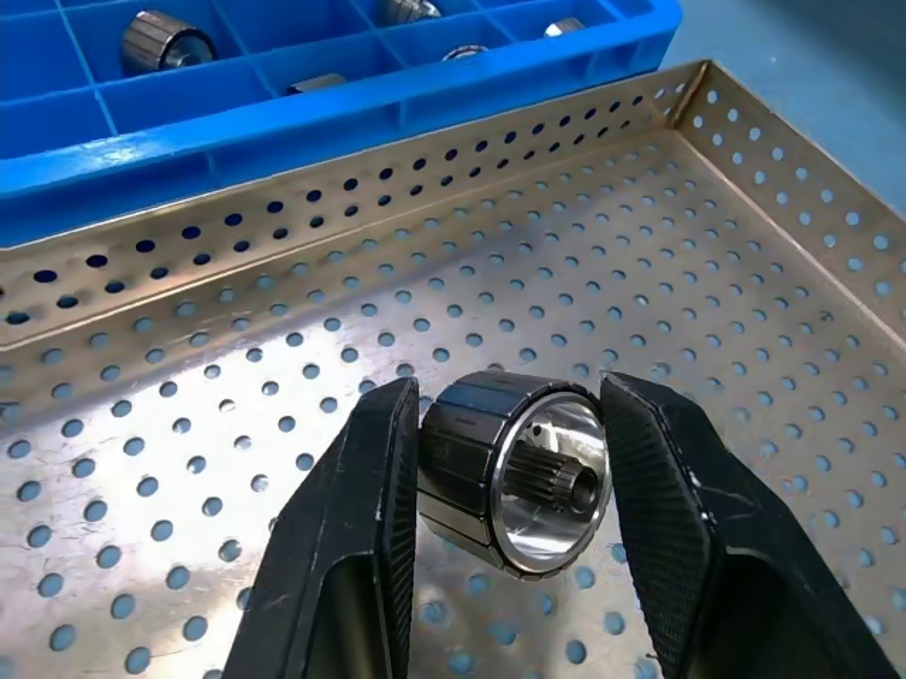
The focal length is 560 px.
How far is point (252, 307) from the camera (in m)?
0.207
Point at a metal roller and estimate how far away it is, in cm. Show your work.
Pixel: (532, 456)
Edge pixels: (507, 571), (523, 376)
Size in the image = √((523 − 507)² + (571 − 376)²) = 196 px
Real size ≈ 3.3 cm
Distance = focal length × real size ÷ size in the image = 560 × 3.3 ÷ 196 = 9.4 cm
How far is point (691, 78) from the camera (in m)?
0.270
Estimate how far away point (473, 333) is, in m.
0.215
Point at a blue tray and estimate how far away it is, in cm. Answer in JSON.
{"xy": [99, 144], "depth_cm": 16.0}
